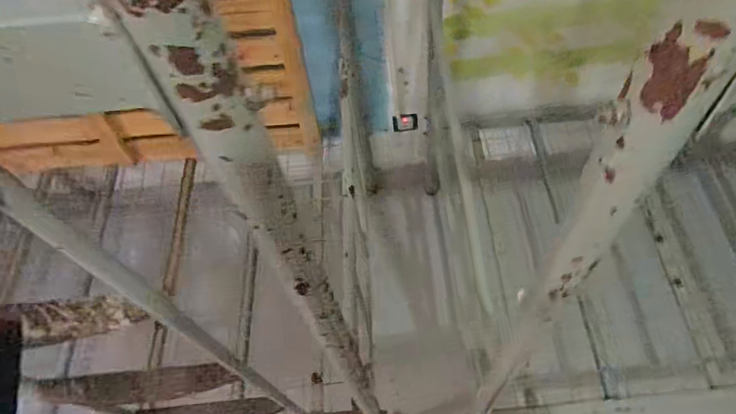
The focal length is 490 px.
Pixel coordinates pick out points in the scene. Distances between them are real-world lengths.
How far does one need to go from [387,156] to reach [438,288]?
533mm

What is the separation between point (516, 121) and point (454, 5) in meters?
0.43

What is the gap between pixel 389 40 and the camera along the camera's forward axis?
4.533 ft

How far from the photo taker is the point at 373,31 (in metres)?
1.36

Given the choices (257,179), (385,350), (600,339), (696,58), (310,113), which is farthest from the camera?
(385,350)

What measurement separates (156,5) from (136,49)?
26mm

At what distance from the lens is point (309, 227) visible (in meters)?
1.41

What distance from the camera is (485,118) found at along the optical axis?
63.11 inches

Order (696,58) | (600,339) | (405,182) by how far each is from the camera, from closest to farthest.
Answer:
(696,58) → (600,339) → (405,182)

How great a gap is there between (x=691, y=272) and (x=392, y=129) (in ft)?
3.29

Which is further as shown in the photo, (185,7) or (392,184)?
(392,184)

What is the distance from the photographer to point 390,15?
1.30m

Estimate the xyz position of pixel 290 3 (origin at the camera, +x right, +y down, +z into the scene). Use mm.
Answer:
(-188, -498, 1220)

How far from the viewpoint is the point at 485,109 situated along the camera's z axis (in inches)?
62.49

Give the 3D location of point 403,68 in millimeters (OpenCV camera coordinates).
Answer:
(109, -414, 1464)

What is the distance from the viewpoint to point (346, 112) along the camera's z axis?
5.106 ft

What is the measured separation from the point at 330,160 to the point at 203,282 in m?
0.56

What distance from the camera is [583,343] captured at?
1.23m

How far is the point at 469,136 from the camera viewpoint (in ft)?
5.45

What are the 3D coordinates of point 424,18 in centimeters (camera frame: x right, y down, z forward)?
(15.0, -49.3, 127.8)

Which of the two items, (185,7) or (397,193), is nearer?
(185,7)

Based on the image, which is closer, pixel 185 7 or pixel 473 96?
pixel 185 7

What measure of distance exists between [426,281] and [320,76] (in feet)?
2.90
